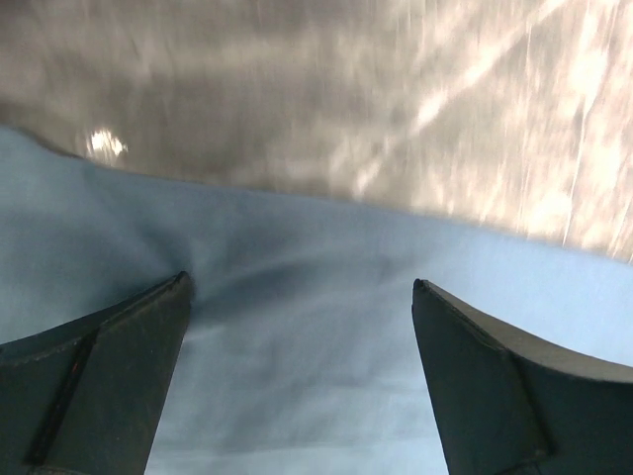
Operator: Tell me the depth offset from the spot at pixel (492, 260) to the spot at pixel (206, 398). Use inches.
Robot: -1.6 inches
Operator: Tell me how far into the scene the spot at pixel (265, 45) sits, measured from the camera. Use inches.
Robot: 5.7 inches
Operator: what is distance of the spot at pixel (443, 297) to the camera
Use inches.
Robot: 4.7 inches
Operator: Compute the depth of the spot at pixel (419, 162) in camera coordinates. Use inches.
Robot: 7.0 inches
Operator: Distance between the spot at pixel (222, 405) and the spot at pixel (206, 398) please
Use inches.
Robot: 0.3 inches
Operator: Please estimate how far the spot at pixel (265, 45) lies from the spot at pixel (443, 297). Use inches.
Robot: 4.4 inches
